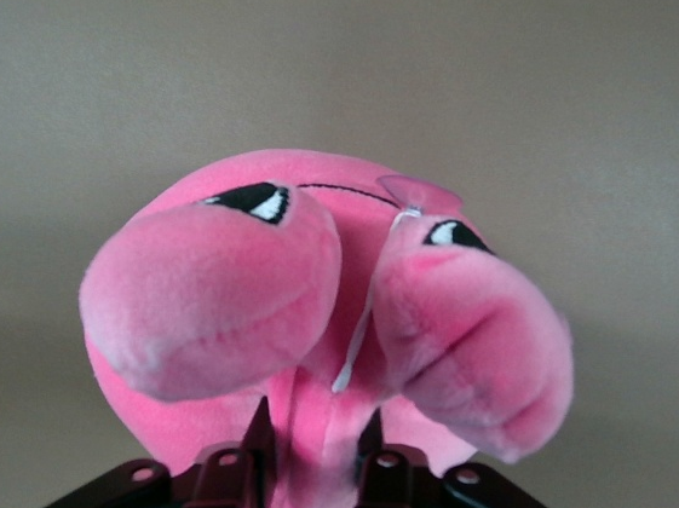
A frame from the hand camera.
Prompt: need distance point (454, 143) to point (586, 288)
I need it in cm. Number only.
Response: 11.4

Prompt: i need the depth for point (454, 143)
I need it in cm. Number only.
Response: 25.9

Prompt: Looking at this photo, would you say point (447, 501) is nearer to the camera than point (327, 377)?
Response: Yes

